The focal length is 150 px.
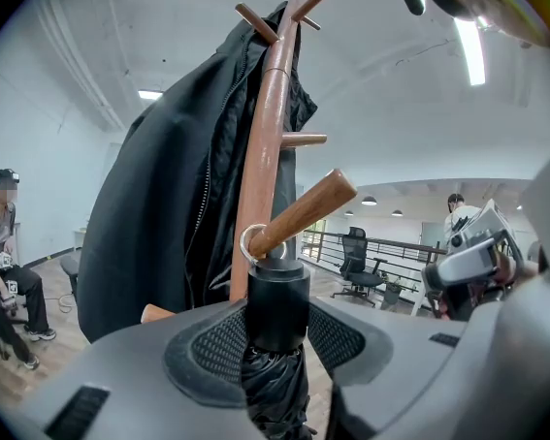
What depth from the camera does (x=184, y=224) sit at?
154 millimetres

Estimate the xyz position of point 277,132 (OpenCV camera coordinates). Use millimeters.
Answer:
(3, -90, 138)

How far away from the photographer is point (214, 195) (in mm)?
171

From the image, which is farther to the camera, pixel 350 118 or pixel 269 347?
pixel 350 118

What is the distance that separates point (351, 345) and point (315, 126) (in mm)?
4310

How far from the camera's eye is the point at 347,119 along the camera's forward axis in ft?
9.452

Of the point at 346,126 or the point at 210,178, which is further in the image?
the point at 346,126

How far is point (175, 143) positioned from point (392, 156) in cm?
387.5

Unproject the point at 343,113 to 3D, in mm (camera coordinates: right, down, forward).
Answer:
(1543, -2415, 2752)

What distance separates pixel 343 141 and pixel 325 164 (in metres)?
0.885

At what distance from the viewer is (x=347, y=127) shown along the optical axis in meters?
3.117

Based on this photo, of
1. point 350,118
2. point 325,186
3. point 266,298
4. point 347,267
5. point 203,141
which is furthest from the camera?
point 350,118

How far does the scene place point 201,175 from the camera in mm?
159

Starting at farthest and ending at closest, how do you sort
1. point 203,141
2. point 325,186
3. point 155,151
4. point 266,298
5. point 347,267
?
point 347,267 > point 203,141 > point 155,151 > point 266,298 > point 325,186

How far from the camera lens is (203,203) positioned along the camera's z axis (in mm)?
159

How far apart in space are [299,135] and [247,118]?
3.78 inches

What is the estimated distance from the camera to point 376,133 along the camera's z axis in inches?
112.29

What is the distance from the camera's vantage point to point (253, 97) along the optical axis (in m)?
0.198

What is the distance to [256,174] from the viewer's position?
0.433 feet

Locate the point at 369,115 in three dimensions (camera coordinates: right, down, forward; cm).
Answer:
(205.1, -231.6, 253.5)

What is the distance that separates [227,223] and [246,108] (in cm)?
18.2

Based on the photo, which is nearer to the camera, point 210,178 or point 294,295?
point 294,295

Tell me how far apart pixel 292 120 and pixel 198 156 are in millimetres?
195
